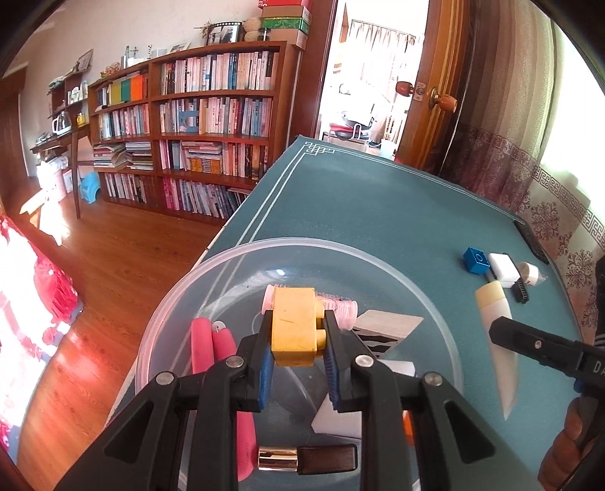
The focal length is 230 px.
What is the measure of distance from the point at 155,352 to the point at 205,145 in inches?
50.29

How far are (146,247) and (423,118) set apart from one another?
1452 millimetres

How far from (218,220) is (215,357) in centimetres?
137.4

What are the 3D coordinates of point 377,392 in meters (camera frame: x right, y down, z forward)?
(0.025, 0.043, 0.062)

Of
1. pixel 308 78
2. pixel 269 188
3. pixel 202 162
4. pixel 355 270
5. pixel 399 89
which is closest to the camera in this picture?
pixel 355 270

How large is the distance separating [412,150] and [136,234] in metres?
1.532

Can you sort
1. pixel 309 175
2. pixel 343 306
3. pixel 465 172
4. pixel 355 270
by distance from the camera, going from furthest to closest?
pixel 465 172, pixel 309 175, pixel 355 270, pixel 343 306

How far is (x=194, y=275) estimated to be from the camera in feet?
0.521

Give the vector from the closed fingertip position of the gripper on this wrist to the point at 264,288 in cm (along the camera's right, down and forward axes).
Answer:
(-2.8, -0.9, 6.3)

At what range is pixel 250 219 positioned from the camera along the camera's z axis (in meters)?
0.275

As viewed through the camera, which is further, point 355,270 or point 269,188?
point 269,188

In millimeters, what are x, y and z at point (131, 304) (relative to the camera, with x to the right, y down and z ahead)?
(-790, 219, 878)

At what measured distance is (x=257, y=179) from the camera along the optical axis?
1.203 metres

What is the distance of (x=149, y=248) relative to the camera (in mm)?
1163

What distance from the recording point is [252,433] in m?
0.107

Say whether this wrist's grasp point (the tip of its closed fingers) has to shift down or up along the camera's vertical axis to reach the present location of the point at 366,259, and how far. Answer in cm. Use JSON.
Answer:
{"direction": "up", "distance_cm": 3.3}

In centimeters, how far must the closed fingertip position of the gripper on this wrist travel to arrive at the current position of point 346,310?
5.0

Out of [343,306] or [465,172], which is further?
[465,172]

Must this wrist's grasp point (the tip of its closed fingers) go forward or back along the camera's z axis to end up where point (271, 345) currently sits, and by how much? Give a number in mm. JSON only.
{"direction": "back", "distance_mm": 40}

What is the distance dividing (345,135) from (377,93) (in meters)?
1.788

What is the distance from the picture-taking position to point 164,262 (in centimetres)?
110.3

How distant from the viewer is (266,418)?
12.4 cm

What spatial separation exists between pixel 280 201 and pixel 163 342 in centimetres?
23.7

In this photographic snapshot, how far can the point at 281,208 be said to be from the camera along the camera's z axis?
11.78 inches

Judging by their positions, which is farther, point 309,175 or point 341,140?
point 341,140

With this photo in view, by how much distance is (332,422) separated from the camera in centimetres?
10.0

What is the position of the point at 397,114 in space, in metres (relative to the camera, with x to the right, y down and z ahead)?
(1.760, -2.550, 3.270)
